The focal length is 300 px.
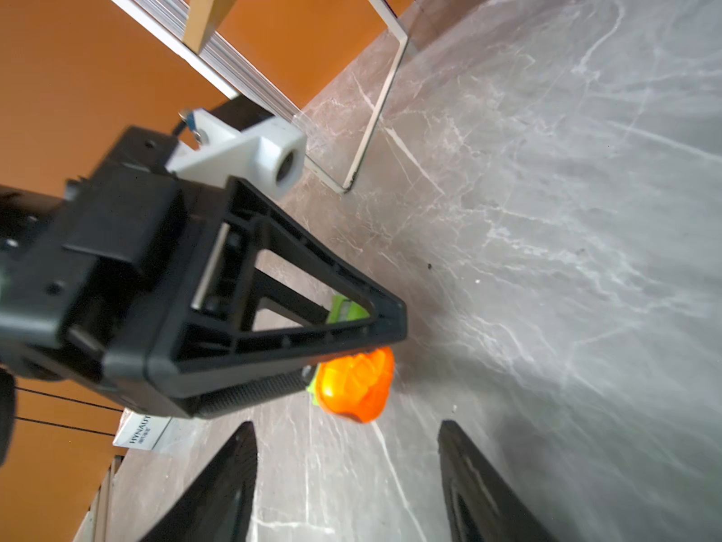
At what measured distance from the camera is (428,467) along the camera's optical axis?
123mm

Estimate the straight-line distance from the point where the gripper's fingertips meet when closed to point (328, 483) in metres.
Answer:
0.079

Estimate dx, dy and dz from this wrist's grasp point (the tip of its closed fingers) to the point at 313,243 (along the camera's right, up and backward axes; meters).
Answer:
(-0.012, 0.057, -0.016)

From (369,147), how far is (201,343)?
258 mm

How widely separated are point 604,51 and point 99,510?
73.6 cm

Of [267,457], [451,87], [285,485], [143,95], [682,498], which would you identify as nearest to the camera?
[682,498]

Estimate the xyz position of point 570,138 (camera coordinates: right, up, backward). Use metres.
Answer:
(0.094, 0.056, -0.139)

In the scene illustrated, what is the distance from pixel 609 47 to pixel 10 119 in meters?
0.730

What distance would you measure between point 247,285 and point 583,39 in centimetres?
20.0

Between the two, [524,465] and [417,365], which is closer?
[524,465]

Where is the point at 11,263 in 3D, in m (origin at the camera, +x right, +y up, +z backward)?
(-0.097, 0.002, -0.079)

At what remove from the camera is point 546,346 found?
111 mm

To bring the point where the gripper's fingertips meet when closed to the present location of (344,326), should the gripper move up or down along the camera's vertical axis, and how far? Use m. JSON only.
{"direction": "up", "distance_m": 0.030}

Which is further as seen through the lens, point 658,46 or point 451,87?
point 451,87

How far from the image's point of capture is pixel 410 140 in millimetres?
243

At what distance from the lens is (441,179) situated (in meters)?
0.193

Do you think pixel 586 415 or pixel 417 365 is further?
pixel 417 365

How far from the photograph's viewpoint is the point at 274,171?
0.155m

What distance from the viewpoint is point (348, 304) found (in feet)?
0.417

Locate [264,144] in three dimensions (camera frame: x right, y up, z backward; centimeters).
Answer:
(-4.9, 5.9, -14.8)

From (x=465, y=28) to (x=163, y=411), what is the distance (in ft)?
1.058

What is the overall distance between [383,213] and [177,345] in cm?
17.3

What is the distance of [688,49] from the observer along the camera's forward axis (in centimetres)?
11.9

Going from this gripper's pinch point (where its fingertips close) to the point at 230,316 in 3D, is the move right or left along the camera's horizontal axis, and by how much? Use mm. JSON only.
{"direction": "left", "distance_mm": 33}

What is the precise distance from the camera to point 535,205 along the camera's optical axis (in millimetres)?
138

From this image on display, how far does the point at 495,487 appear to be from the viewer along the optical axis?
69 mm

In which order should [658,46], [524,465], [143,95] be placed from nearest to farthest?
[524,465], [658,46], [143,95]
